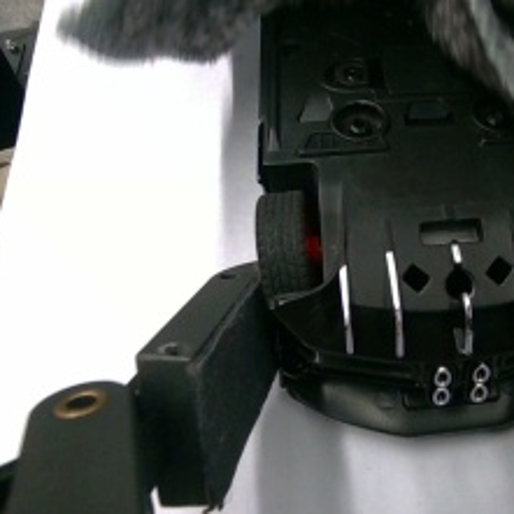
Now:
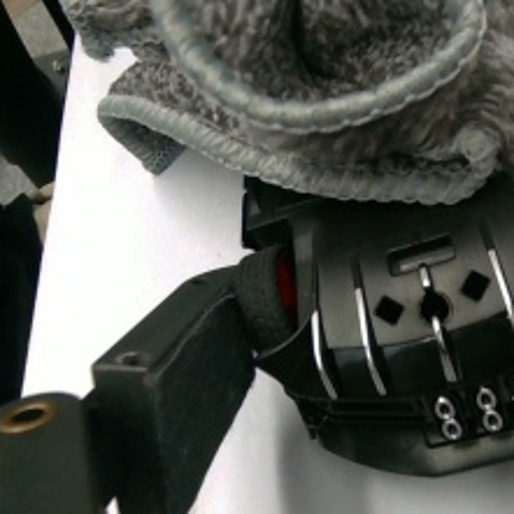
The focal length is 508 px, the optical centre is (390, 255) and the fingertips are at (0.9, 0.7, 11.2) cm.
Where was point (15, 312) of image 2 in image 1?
out of view
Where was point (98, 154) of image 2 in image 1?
[67, 107]
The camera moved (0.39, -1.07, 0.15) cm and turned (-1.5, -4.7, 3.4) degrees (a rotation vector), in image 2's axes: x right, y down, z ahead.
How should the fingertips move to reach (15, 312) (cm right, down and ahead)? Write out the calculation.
Same point in image 1: out of view, so can't triangulate
Depth by eye ≈ 22.2 cm
Right of the camera ≈ -16.6 cm
Down from the camera ≈ 2.5 cm
Offset = (right, down, depth) − fingertips = (-16.6, 2.5, 22.2) − (0.9, 0.7, 11.2) = (-17.5, 1.8, 11.0) cm
Between the fingers? no
